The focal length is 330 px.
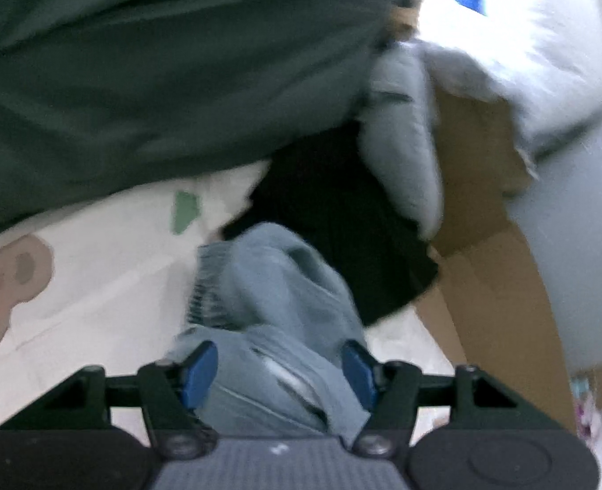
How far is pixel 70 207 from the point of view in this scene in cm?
29.8

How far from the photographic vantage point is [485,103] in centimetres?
49.0

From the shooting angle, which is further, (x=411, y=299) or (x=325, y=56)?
(x=411, y=299)

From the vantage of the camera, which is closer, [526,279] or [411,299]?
[411,299]

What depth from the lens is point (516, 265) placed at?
1.790 ft

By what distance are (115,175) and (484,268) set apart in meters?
0.655

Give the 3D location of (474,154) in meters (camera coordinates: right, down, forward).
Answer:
(0.329, -0.176, 0.550)

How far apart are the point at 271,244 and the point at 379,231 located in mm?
190

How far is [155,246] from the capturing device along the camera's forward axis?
13.25 inches

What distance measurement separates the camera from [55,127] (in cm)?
20.6

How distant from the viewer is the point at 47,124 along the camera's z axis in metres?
0.199

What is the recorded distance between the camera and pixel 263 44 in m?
0.266

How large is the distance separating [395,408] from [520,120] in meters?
0.568

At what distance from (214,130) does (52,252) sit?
215 millimetres

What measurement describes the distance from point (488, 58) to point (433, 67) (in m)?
0.108

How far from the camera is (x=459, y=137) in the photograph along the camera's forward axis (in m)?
0.556

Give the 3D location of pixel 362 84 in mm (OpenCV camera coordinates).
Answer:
(79, -202, 376)

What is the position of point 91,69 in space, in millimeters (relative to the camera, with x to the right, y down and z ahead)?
(-161, -143, 193)

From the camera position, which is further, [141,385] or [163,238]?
[163,238]

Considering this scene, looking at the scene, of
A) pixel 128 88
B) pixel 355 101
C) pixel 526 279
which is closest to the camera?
pixel 128 88

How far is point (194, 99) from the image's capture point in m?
0.281

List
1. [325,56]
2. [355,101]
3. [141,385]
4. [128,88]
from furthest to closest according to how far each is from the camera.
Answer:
1. [355,101]
2. [325,56]
3. [128,88]
4. [141,385]

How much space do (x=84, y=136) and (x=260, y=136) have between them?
7.55 inches
